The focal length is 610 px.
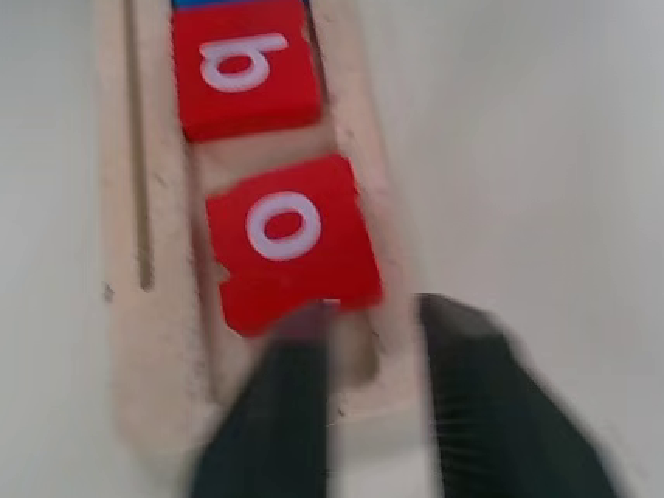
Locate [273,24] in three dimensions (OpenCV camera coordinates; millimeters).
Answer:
(-13, -49, 136)

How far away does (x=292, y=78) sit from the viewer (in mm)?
131

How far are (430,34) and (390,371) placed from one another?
9.4 centimetres

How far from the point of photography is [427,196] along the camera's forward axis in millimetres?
146

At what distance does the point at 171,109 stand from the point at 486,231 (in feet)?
0.25

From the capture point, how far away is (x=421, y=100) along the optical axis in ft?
0.51

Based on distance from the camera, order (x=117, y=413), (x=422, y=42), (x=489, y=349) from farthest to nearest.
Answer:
(x=422, y=42)
(x=117, y=413)
(x=489, y=349)

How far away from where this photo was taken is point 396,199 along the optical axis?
145 mm

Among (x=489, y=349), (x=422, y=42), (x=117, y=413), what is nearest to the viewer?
(x=489, y=349)

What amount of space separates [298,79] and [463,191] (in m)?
0.05

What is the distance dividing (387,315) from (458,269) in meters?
0.03

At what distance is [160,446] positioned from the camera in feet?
0.36

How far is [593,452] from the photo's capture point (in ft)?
0.22

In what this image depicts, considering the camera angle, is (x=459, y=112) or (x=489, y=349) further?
(x=459, y=112)

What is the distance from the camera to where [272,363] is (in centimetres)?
7.7

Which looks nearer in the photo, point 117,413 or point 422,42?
point 117,413

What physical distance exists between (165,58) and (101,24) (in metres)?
0.02

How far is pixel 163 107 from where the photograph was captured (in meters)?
0.14

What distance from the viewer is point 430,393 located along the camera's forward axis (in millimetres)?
83

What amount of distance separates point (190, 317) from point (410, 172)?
0.208 feet

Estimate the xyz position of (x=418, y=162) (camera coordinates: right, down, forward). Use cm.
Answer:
(2.1, -2.1, 14.9)

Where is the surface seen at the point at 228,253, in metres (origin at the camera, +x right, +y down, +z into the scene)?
(-0.020, 0.001, 0.117)
